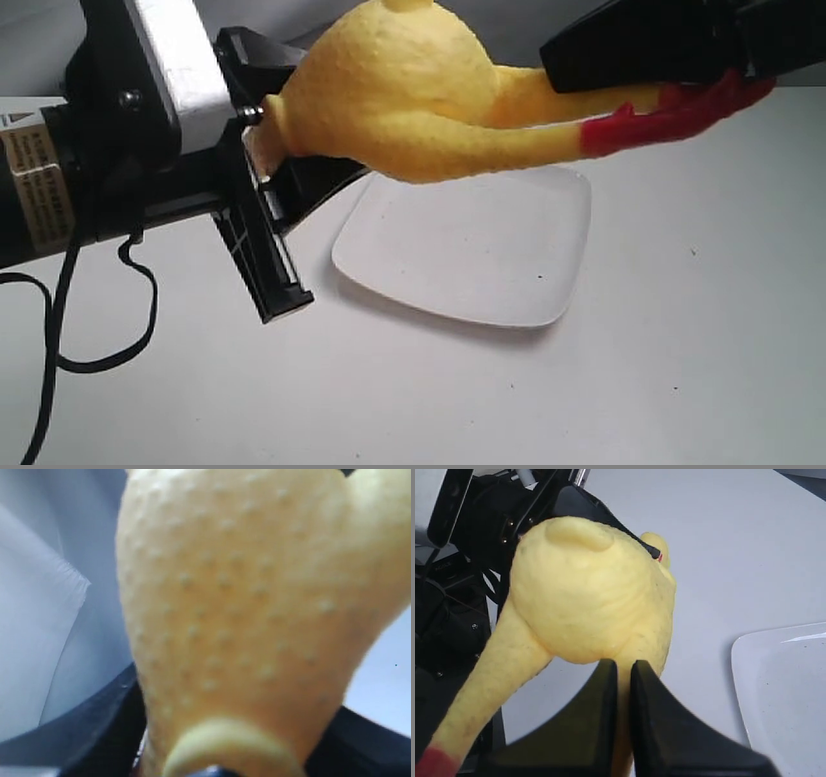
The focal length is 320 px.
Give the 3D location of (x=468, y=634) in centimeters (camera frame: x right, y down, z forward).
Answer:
(-26.3, 4.3, 55.5)

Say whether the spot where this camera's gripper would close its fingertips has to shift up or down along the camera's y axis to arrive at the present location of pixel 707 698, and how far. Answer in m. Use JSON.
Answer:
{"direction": "down", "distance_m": 0.090}

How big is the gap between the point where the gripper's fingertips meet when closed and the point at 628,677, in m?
0.024

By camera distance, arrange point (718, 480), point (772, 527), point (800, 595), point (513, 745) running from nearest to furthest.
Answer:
point (513, 745) < point (800, 595) < point (772, 527) < point (718, 480)

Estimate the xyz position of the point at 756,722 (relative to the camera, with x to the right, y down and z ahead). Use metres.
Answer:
(0.174, 0.144, 0.408)

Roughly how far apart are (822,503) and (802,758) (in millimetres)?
482

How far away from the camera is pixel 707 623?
20.21 inches

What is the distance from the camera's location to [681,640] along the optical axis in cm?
50.6

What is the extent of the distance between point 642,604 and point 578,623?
28mm

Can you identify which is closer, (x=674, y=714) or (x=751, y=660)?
(x=674, y=714)

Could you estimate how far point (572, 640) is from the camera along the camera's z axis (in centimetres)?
12.8

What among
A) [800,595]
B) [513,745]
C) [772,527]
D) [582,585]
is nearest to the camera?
[513,745]

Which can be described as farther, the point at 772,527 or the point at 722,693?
the point at 772,527

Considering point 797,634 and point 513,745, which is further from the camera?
point 797,634

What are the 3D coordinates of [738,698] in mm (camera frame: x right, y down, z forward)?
(160, 119, 429)

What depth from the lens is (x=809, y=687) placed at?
42.1 centimetres

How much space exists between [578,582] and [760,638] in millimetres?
413

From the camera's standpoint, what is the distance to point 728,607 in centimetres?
52.3

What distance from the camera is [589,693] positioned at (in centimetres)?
8.8

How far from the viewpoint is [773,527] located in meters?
0.608

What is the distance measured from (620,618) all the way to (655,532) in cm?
57.7

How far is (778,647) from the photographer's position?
46.0 cm

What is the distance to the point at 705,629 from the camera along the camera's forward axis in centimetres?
50.8

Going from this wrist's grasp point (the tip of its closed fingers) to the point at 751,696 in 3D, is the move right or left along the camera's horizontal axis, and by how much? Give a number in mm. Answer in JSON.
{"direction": "right", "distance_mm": 175}

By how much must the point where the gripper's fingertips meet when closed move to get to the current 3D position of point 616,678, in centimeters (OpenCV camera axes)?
(-0.3, -1.2, -1.9)

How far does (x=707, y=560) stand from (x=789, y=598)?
15.6 cm

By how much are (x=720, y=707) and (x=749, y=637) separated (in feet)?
0.374
